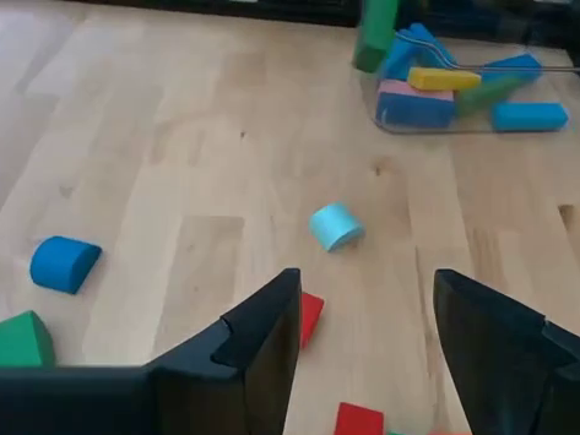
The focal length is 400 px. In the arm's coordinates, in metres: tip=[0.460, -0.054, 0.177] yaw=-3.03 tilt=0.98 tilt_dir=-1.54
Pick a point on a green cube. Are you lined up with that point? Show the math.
Green cube: pixel (15, 342)
Going straight down, the gripper lands at: (316, 416)
Gap right in the picture ≈ -0.185 m
Gap up in the picture ≈ 0.033 m
Picture right, in the arm's axes = (cos(yaw), sin(yaw)) = (cos(-3.03), sin(-3.03)) = (-0.994, -0.111)
Picture up, in the arm's axes = (-sin(yaw), cos(yaw)) = (0.111, -0.994)
Move = gap right · picture right + gap up · picture up = -0.185 · (-0.994, -0.111) + 0.033 · (0.111, -0.994) = (0.188, -0.012) m
New position = tip + move = (0.460, -0.054) + (0.188, -0.012) = (0.648, -0.066) m
Length of the move = √(0.188² + (-0.012)²) = 0.188 m
Lined up (within 0.02 m)? 0.188 ≥ 0.02, so no
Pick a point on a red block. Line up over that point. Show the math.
Red block: pixel (361, 422)
Going straight down, the gripper lands at: (316, 416)
Gap right in the picture ≈ 0.027 m
Gap up in the picture ≈ -0.005 m
Picture right, in the arm's axes = (cos(yaw), sin(yaw)) = (cos(-3.03), sin(-3.03)) = (-0.994, -0.111)
Picture up, in the arm's axes = (-sin(yaw), cos(yaw)) = (0.111, -0.994)
Move = gap right · picture right + gap up · picture up = 0.027 · (-0.994, -0.111) + (-0.005) · (0.111, -0.994) = (-0.027, 0.002) m
New position = tip + move = (0.460, -0.054) + (-0.027, 0.002) = (0.433, -0.052) m
Length of the move = √((-0.027)² + 0.002²) = 0.027 m
Already lined up (within 0.02 m)? 0.027 ≥ 0.02, so no
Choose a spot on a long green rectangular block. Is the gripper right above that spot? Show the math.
Long green rectangular block: pixel (372, 53)
Going straight down, the gripper lands at: (316, 416)
Gap right in the picture ≈ 0.012 m
Gap up in the picture ≈ 0.142 m
Picture right, in the arm's axes = (cos(yaw), sin(yaw)) = (cos(-3.03), sin(-3.03)) = (-0.994, -0.111)
Picture up, in the arm's axes = (-sin(yaw), cos(yaw)) = (0.111, -0.994)
Move = gap right · picture right + gap up · picture up = 0.012 · (-0.994, -0.111) + 0.142 · (0.111, -0.994) = (0.004, -0.142) m
New position = tip + move = (0.460, -0.054) + (0.004, -0.142) = (0.464, -0.196) m
Length of the move = √(0.004² + (-0.142)²) = 0.142 m
Lined up (within 0.02 m)? 0.142 ≥ 0.02, so no
